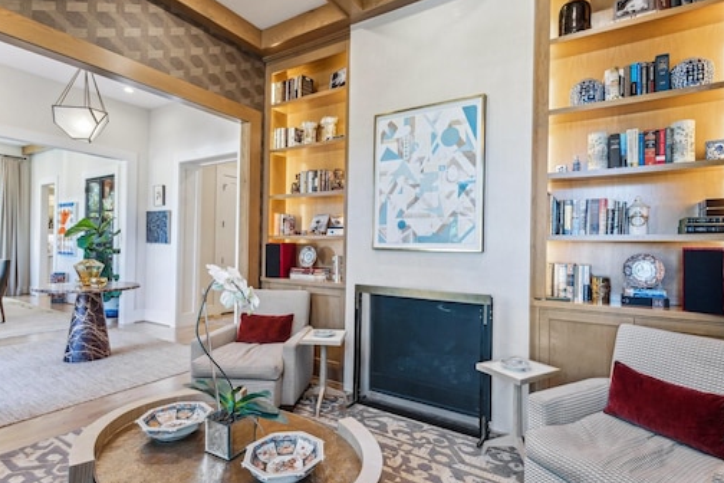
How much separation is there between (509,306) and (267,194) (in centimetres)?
251

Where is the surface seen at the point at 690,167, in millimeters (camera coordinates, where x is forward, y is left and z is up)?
(2103, -1760, 395)

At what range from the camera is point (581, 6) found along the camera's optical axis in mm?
2466

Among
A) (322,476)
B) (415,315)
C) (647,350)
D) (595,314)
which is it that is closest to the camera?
(322,476)

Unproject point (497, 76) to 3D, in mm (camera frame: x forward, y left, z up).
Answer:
(2687, -915, 1101)

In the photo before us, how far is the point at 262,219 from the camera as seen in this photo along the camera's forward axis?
159 inches

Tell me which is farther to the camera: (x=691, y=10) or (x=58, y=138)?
(x=58, y=138)

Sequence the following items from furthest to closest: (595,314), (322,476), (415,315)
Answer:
(415,315) > (595,314) > (322,476)

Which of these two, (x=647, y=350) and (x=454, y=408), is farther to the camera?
(x=454, y=408)

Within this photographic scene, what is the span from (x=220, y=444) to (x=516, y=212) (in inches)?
82.5

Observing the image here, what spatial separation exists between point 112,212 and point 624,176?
6.54 m

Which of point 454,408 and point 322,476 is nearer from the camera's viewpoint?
point 322,476

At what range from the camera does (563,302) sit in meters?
2.43

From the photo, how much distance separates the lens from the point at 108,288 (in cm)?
421

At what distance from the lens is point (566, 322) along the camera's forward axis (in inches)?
95.4

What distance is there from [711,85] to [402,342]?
7.82 feet

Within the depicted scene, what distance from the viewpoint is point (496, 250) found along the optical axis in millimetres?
2652

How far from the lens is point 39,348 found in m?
4.46

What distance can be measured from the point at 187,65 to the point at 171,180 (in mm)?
2772

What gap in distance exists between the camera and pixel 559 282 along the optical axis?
252 cm

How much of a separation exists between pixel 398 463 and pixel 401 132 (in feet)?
7.34

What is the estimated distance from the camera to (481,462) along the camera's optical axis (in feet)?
7.31

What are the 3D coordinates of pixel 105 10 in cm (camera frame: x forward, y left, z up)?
(286, 176, 158)
